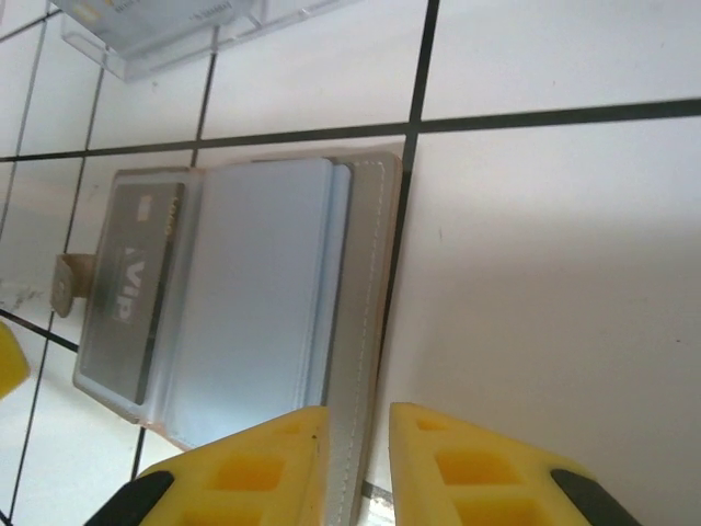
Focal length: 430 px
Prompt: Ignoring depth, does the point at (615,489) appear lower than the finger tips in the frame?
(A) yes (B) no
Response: A

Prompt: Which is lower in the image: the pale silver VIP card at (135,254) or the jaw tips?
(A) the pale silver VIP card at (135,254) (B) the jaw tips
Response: B

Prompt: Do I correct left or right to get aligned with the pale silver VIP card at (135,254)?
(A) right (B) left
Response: B

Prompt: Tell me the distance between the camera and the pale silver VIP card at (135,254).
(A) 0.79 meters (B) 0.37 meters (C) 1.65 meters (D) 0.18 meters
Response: D

